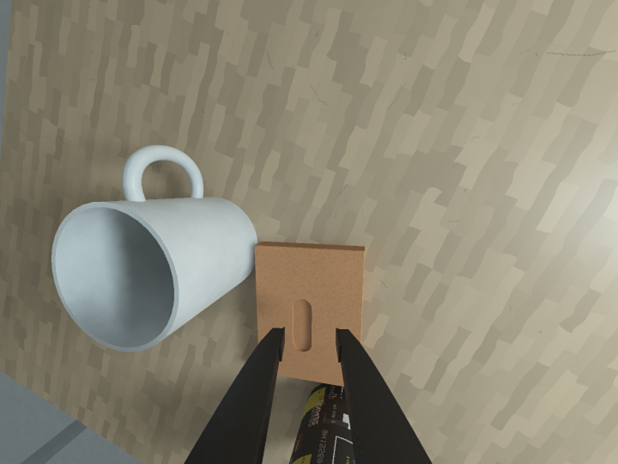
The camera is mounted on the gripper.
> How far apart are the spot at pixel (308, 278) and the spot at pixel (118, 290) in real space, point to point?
14.3 cm
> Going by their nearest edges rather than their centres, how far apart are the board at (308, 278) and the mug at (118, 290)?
0.4 cm
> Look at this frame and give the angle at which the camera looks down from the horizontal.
74°
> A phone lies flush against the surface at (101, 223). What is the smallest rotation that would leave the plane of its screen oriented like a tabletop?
90°
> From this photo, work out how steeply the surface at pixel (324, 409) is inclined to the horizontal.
90°
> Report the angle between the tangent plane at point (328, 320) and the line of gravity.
90°
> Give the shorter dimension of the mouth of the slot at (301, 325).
1.7 cm
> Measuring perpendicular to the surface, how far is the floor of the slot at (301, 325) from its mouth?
0.4 cm
